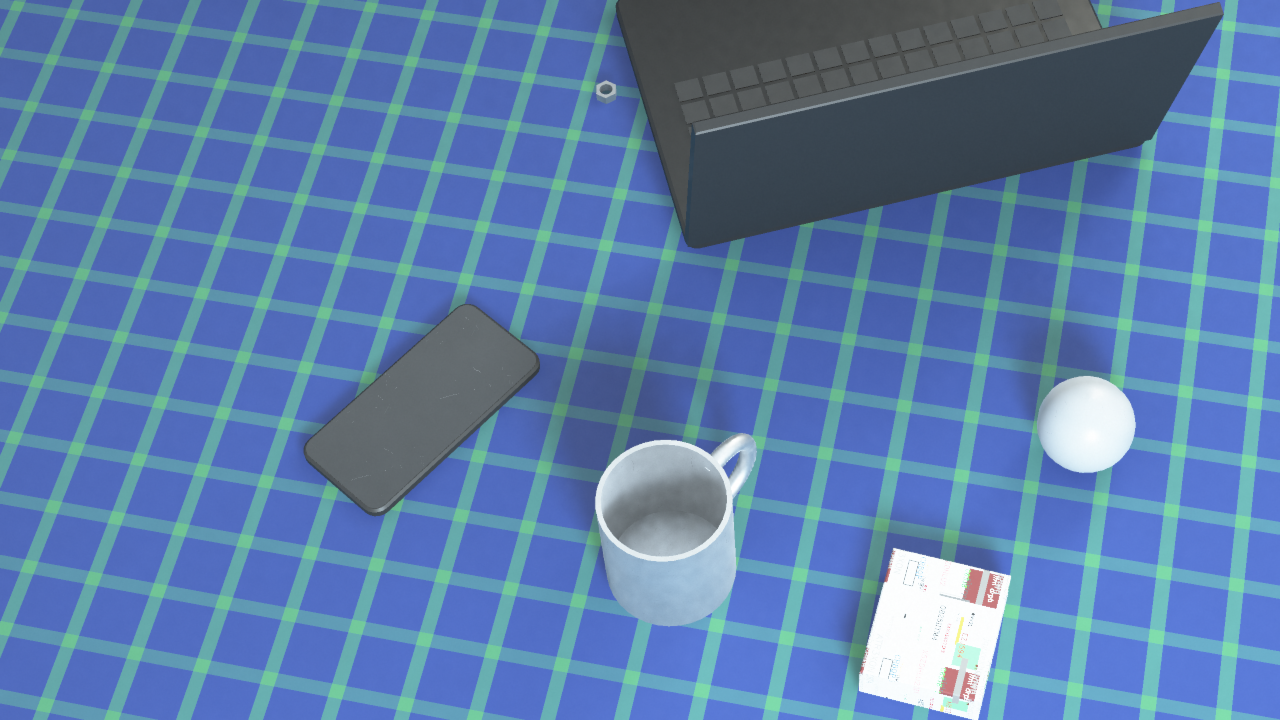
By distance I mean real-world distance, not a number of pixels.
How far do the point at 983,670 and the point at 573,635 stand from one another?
0.774ft

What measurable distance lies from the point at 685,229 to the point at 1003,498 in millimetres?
263

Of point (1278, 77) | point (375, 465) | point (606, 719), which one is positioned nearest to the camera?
point (606, 719)

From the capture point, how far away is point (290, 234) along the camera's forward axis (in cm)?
148.2

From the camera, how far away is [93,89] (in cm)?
155.5

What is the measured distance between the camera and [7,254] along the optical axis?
1488mm

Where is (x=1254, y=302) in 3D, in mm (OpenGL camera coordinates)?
(379, 36, -1411)

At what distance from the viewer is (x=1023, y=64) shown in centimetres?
128.7

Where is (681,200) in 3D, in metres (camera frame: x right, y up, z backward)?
(0.027, 0.102, -1.462)

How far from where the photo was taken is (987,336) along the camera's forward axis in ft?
4.62

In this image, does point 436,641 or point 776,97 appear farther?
point 776,97

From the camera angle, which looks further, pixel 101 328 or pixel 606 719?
pixel 101 328

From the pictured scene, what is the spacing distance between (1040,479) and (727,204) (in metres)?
0.25

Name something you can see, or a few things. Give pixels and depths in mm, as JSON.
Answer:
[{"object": "mug", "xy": [671, 520], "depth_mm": 1352}, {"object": "laptop", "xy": [893, 115], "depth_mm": 1314}]

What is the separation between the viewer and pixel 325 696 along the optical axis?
1.31 metres

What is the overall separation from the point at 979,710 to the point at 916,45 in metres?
0.47

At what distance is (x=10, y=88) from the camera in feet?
5.12

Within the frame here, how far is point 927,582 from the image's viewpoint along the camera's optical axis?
1.29 m
